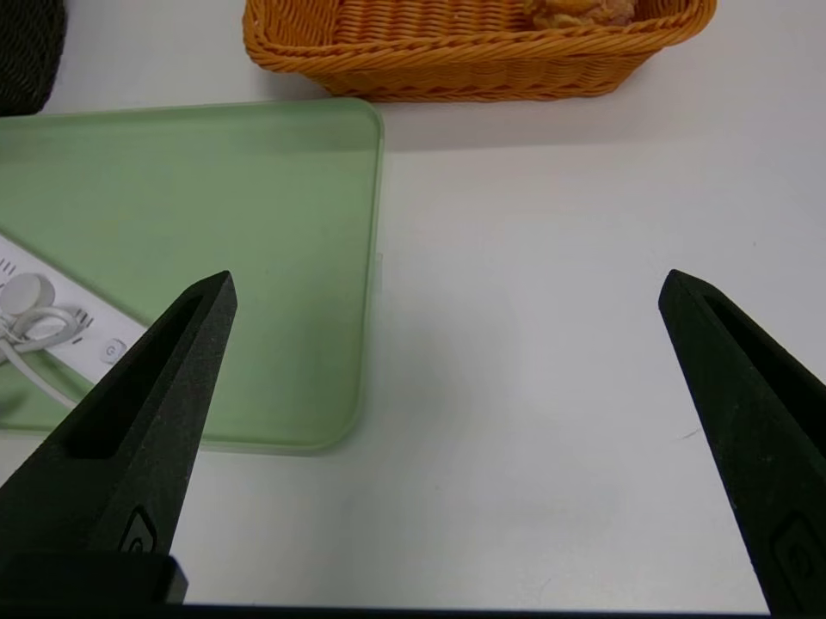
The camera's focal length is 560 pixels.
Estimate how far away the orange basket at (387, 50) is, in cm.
35.2
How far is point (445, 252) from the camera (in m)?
0.390
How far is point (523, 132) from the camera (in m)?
0.413
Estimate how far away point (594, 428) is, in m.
0.336
